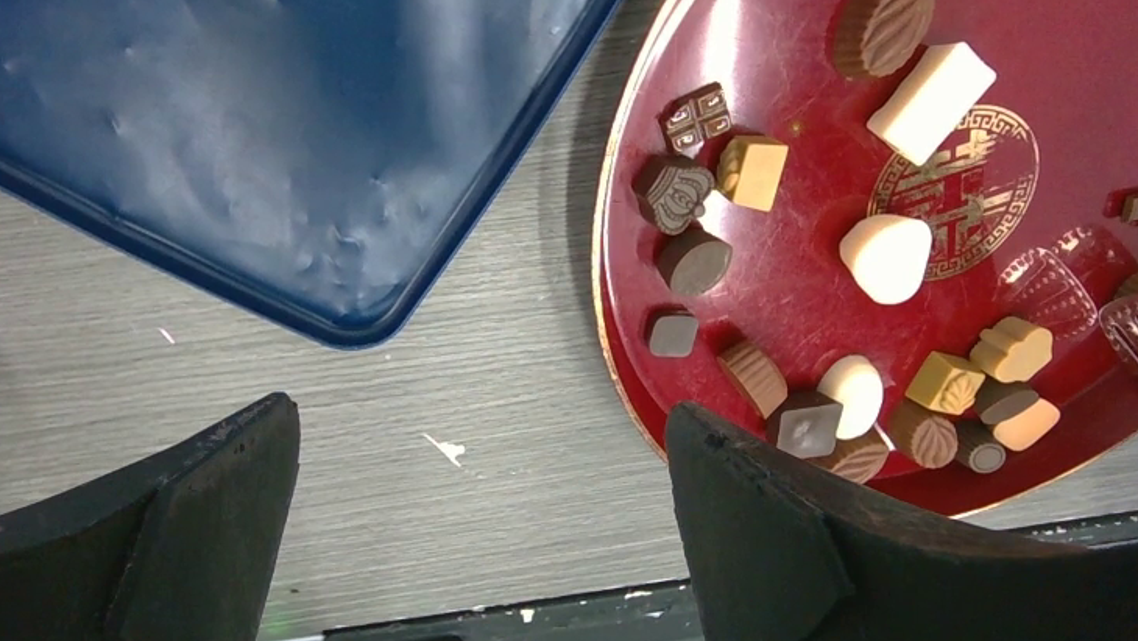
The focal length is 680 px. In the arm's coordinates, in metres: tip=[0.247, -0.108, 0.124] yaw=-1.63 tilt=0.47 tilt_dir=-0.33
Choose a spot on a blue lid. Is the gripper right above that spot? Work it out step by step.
Blue lid: pixel (264, 109)
Going straight down, the gripper lands at: (444, 262)
Offset right in the image ≈ -0.057 m
Offset up in the image ≈ 0.054 m
Image right, in the arm's axes = (cos(yaw), sin(yaw)) = (cos(-1.63), sin(-1.63)) = (-0.059, -0.998)
Image up, in the arm's axes = (-sin(yaw), cos(yaw)) = (0.998, -0.059)
Move = offset right * image right + offset up * image up = -0.057 * (-0.059, -0.998) + 0.054 * (0.998, -0.059) = (0.057, 0.054) m
Target = tip + move = (0.247, -0.108) + (0.057, 0.054) = (0.304, -0.054) m
Length of the move = sqrt(0.057^2 + 0.054^2) = 0.079 m
Lined up (within 0.02 m)? 0.079 >= 0.02, so no
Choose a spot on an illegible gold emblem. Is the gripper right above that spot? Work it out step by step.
Illegible gold emblem: pixel (970, 187)
Going straight down, the gripper lands at: (444, 262)
Offset right in the image ≈ 0.207 m
Offset up in the image ≈ 0.020 m
Image right, in the arm's axes = (cos(yaw), sin(yaw)) = (cos(-1.63), sin(-1.63)) = (-0.059, -0.998)
Image up, in the arm's axes = (-sin(yaw), cos(yaw)) = (0.998, -0.059)
Move = offset right * image right + offset up * image up = 0.207 * (-0.059, -0.998) + 0.020 * (0.998, -0.059) = (0.008, -0.208) m
Target = tip + move = (0.247, -0.108) + (0.008, -0.208) = (0.255, -0.316) m
Length of the move = sqrt(0.008^2 + (-0.208)^2) = 0.208 m
Lined up (within 0.02 m)? 0.208 >= 0.02, so no
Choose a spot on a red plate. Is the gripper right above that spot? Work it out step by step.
Red plate: pixel (1048, 152)
Going straight down, the gripper lands at: (444, 262)
Offset right in the image ≈ 0.236 m
Offset up in the image ≈ 0.034 m
Image right, in the arm's axes = (cos(yaw), sin(yaw)) = (cos(-1.63), sin(-1.63)) = (-0.059, -0.998)
Image up, in the arm's axes = (-sin(yaw), cos(yaw)) = (0.998, -0.059)
Move = offset right * image right + offset up * image up = 0.236 * (-0.059, -0.998) + 0.034 * (0.998, -0.059) = (0.020, -0.238) m
Target = tip + move = (0.247, -0.108) + (0.020, -0.238) = (0.267, -0.346) m
Length of the move = sqrt(0.020^2 + (-0.238)^2) = 0.239 m
Lined up (within 0.02 m)? 0.239 >= 0.02, so no
